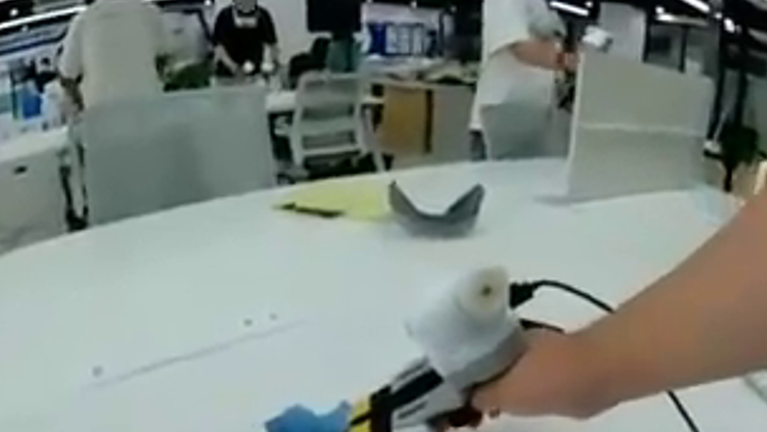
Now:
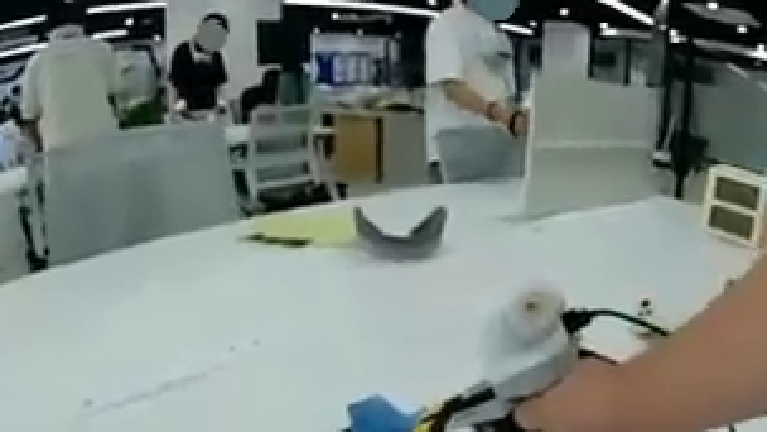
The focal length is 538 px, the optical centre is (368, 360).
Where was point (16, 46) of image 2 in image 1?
[62, 7]
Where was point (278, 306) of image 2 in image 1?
[302, 280]
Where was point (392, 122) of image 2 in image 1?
[442, 95]
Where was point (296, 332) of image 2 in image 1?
[317, 308]
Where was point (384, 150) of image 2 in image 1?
[433, 123]
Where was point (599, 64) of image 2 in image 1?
[654, 49]
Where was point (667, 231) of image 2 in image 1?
[712, 224]
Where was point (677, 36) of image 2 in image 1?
[732, 26]
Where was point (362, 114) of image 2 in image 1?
[411, 86]
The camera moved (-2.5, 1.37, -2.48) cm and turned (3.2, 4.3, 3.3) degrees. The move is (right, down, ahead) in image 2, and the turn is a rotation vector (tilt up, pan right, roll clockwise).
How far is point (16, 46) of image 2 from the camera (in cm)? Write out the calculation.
In image 1: (62, 7)
Lens distortion: too large to triangulate
Depth ~ 444.2 cm
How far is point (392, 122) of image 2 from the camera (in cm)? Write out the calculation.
In image 1: (442, 95)
Lens distortion: too large to triangulate
Depth ~ 458.6 cm
